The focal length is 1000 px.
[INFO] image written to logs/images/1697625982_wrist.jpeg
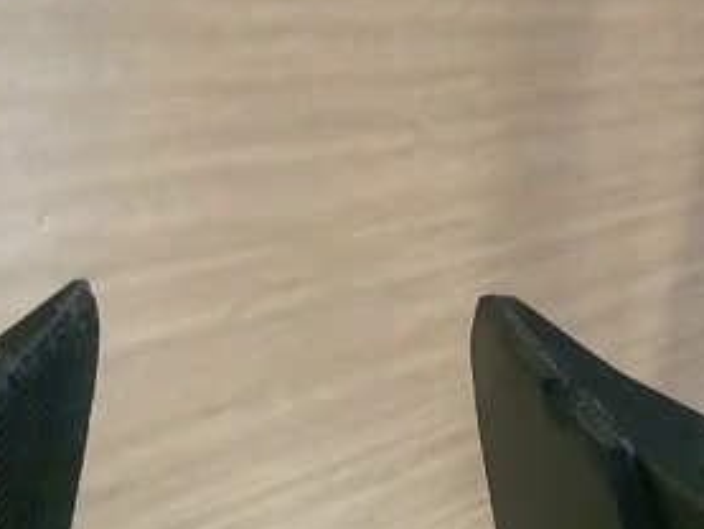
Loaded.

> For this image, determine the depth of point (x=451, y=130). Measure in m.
0.451 m.
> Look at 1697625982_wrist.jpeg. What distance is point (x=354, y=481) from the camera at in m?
0.482 m.
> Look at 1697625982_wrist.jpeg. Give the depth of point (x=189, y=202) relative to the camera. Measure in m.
0.363 m.
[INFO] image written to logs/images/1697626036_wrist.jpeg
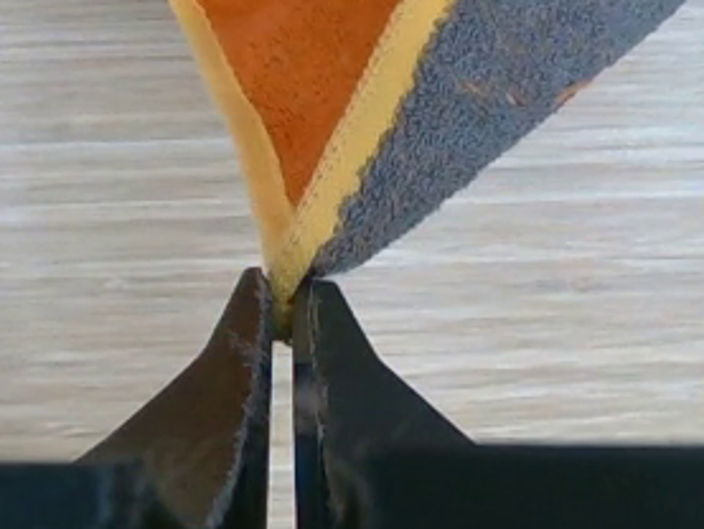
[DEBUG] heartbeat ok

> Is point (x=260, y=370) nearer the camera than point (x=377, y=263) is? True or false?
True.
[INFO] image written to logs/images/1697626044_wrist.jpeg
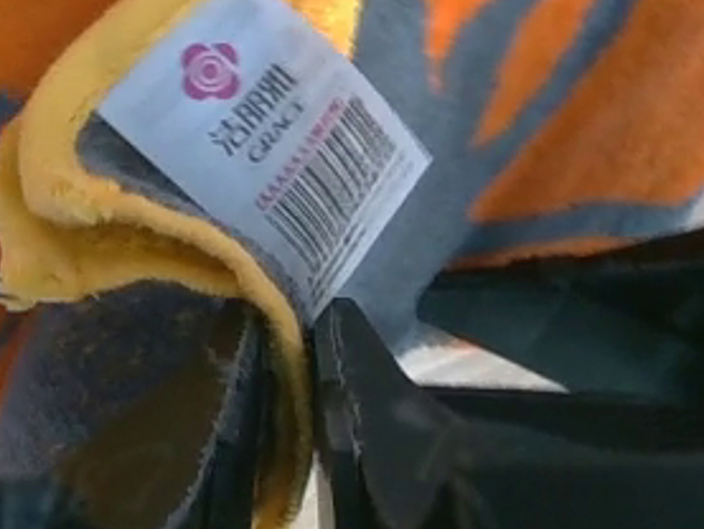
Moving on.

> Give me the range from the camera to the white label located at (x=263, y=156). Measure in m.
0.154 m.
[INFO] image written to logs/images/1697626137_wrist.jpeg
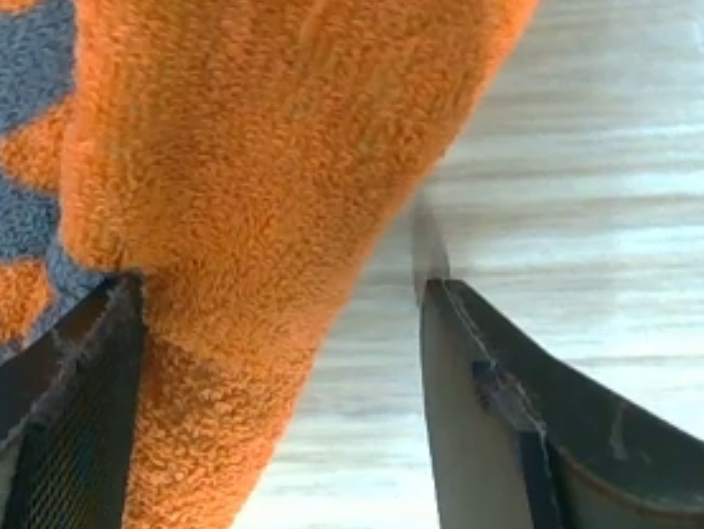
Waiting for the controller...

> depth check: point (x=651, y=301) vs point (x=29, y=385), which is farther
Point (x=651, y=301).
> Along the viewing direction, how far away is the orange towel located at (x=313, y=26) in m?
0.118 m.
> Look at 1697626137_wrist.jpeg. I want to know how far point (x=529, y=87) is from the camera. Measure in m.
0.135 m.
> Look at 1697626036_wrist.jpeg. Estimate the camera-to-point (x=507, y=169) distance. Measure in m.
0.279 m.
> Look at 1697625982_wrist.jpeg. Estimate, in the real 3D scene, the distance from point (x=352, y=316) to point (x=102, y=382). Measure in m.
0.123 m.
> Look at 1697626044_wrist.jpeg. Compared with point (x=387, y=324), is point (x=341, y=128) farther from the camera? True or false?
False.
